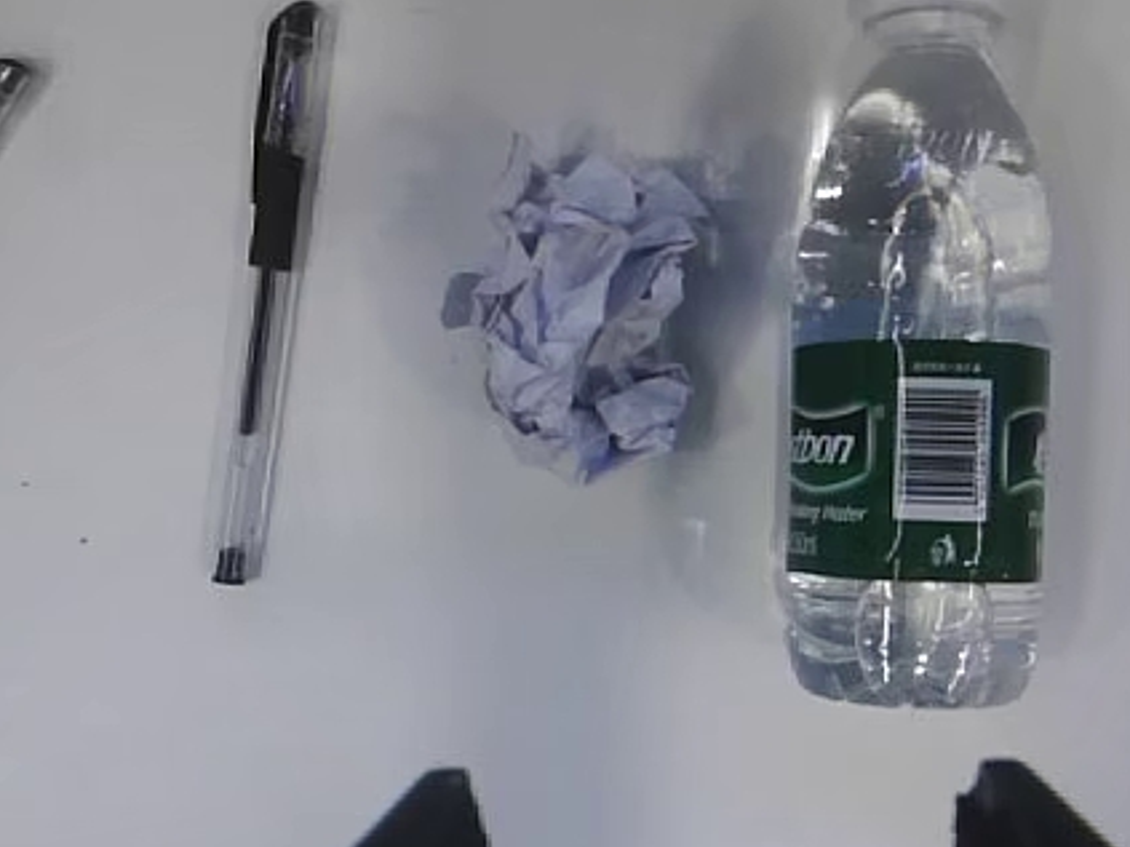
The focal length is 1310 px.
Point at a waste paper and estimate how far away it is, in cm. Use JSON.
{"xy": [581, 305], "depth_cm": 28.8}
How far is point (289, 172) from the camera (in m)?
0.342
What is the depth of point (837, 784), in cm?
35.1
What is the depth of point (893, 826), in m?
0.351
